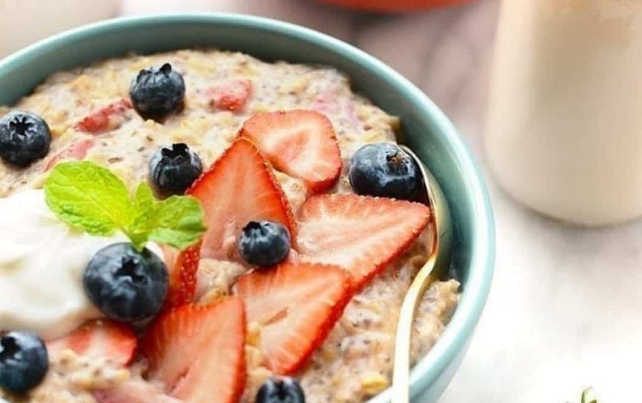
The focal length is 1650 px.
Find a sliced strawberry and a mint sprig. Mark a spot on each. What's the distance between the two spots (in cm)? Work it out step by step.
Sliced strawberry: at (358, 232), depth ~ 35.6 cm
Mint sprig: at (120, 209), depth ~ 34.0 cm
Difference across the image ~ 5.0 cm
Depth difference = 35.6 - 34.0 = 1.6 cm
Total distance = sqrt(difference across the image**2 + depth difference**2) = sqrt(5.0**2 + 1.6**2) = 5.2 cm
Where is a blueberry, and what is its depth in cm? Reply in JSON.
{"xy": [126, 282], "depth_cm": 32.6}
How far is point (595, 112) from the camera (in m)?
0.399
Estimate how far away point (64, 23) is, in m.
0.439
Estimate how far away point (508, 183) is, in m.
0.431
